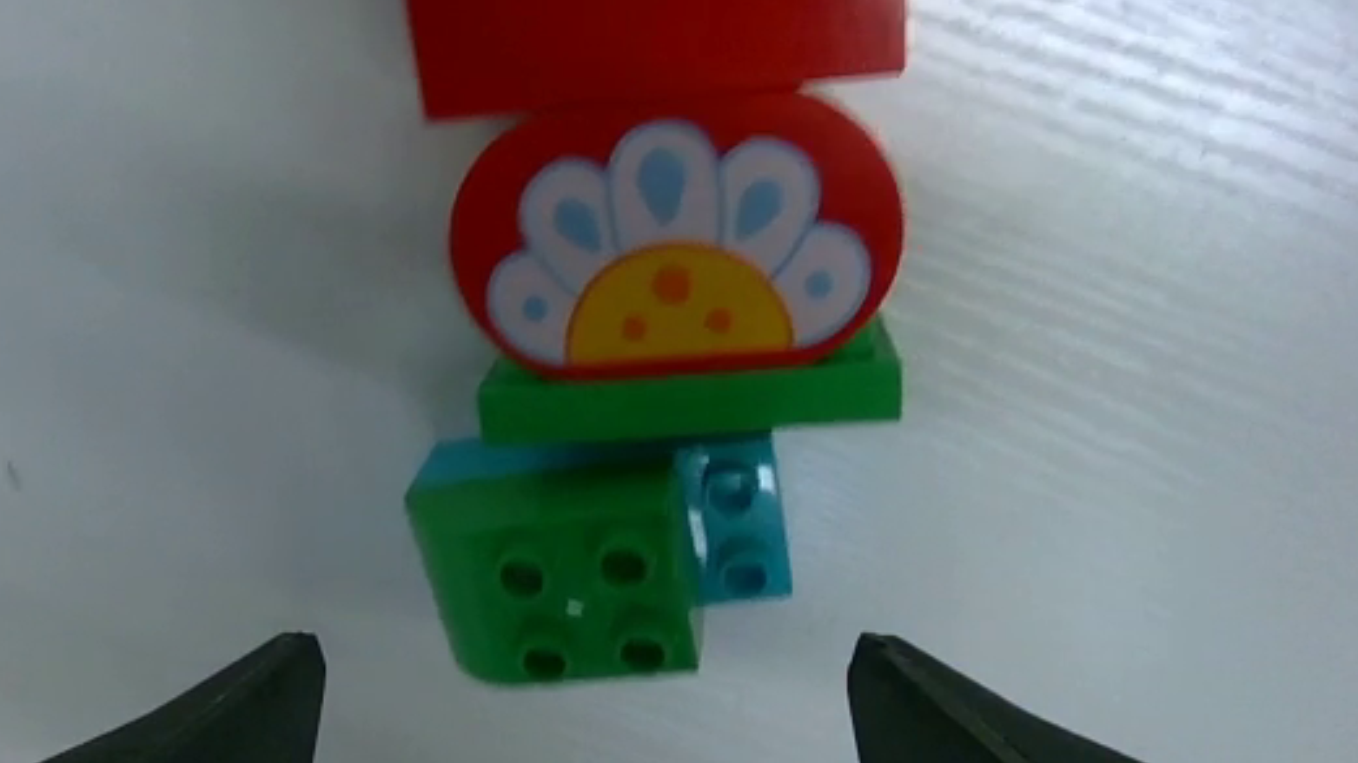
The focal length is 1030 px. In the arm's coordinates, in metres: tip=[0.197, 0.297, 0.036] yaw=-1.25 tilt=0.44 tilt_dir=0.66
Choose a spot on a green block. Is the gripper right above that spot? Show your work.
Green block: at (564, 579)
Spot straight below the gripper: (599, 600)
Gap right in the image: about -0.006 m
Gap up in the image: about 0.004 m
Image right, in the arm's axes = (cos(yaw), sin(yaw)) = (cos(-1.25), sin(-1.25)) = (0.315, -0.949)
Image up, in the arm's axes = (-sin(yaw), cos(yaw)) = (0.949, 0.315)
Move = gap right * image right + gap up * image up = -0.006 * (0.315, -0.949) + 0.004 * (0.949, 0.315) = (0.002, 0.007) m
Target = tip + move = (0.197, 0.297) + (0.002, 0.007) = (0.199, 0.304) m
Distance to move = sqrt(0.002^2 + 0.007^2) = 0.007 m
Lined up (within 0.02 m)? 0.007 < 0.02, so yes
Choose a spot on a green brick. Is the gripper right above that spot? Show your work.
Green brick: at (853, 384)
Spot straight below the gripper: (599, 600)
Gap right in the image: about 0.036 m
Gap up in the image: about 0.036 m
Image right, in the arm's axes = (cos(yaw), sin(yaw)) = (cos(-1.25), sin(-1.25)) = (0.315, -0.949)
Image up, in the arm's axes = (-sin(yaw), cos(yaw)) = (0.949, 0.315)
Move = gap right * image right + gap up * image up = 0.036 * (0.315, -0.949) + 0.036 * (0.949, 0.315) = (0.046, -0.023) m
Target = tip + move = (0.197, 0.297) + (0.046, -0.023) = (0.243, 0.274) m
Distance to move = sqrt(0.046^2 + (-0.023)^2) = 0.051 m
Lined up (within 0.02 m)? 0.051 >= 0.02, so no
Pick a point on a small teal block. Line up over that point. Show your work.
Small teal block: at (731, 475)
Spot straight below the gripper: (599, 600)
Gap right in the image: about 0.019 m
Gap up in the image: about 0.017 m
Image right, in the arm's axes = (cos(yaw), sin(yaw)) = (cos(-1.25), sin(-1.25)) = (0.315, -0.949)
Image up, in the arm's axes = (-sin(yaw), cos(yaw)) = (0.949, 0.315)
Move = gap right * image right + gap up * image up = 0.019 * (0.315, -0.949) + 0.017 * (0.949, 0.315) = (0.022, -0.013) m
Target = tip + move = (0.197, 0.297) + (0.022, -0.013) = (0.219, 0.284) m
Distance to move = sqrt(0.022^2 + (-0.013)^2) = 0.026 m
Lined up before moving (within 0.02 m)? 0.026 >= 0.02, so no
